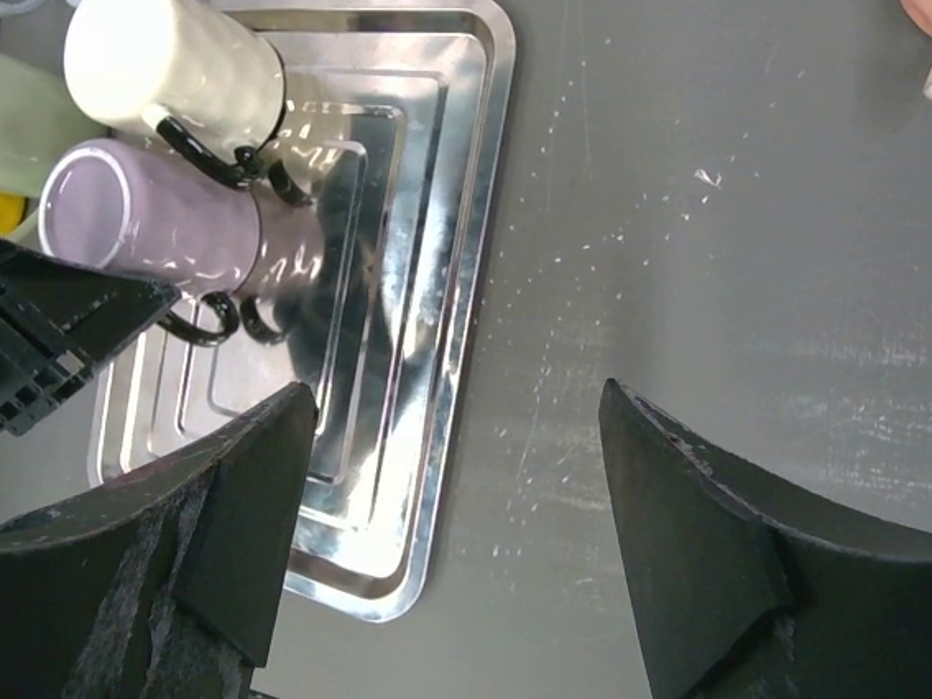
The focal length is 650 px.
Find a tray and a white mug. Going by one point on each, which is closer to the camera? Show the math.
Tray: pixel (413, 66), depth: about 36.6 cm
White mug: pixel (153, 56), depth: about 32.2 cm
Depths: 32.2 < 36.6
Answer: white mug
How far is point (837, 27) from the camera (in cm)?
29.0
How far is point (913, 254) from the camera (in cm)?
27.7
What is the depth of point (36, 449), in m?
0.47
